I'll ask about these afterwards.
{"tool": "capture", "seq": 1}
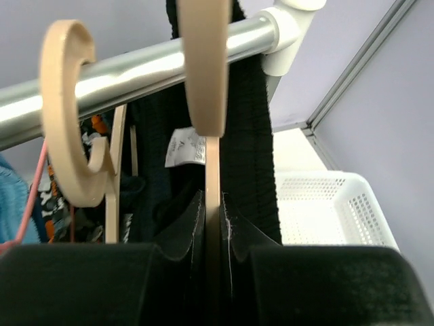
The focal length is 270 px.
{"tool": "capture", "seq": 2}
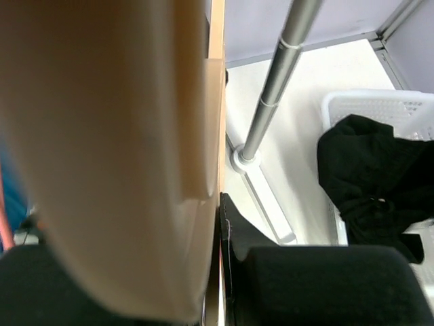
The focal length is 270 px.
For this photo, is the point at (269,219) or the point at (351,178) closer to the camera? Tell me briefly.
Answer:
The point at (351,178), by the look of it.
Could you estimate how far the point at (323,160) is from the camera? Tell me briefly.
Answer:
Roughly 42.9 centimeters.
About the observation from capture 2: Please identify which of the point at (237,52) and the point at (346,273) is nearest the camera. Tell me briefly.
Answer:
It's the point at (346,273).
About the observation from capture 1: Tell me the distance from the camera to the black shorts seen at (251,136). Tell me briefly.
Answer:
It's 18.8 centimeters away.
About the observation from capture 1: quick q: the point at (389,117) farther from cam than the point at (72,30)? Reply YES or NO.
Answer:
YES
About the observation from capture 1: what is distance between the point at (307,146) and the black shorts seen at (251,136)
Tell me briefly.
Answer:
Roughly 66.8 centimeters in a straight line.
